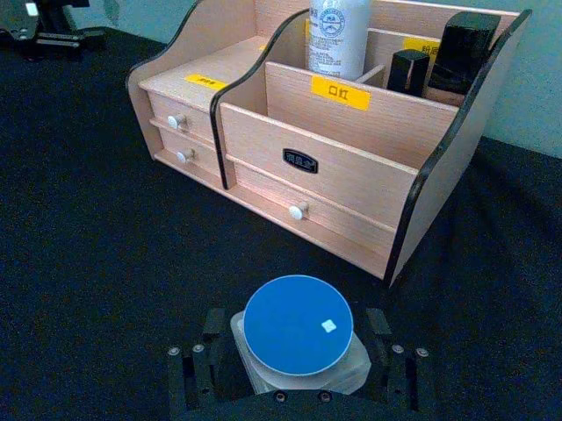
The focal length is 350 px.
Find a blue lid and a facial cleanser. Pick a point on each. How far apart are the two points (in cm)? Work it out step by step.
Blue lid: at (299, 326), depth: about 16.5 cm
Facial cleanser: at (337, 35), depth: about 24.6 cm
Offset across the image: about 18.4 cm
Depth offset = 24.6 - 16.5 = 8.1 cm
Straight-line distance = sqrt(offset across the image^2 + depth offset^2) = sqrt(18.4^2 + 8.1^2) = 20.1 cm
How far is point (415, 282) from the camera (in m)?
0.246
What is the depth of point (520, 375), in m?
0.197
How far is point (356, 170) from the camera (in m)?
0.218
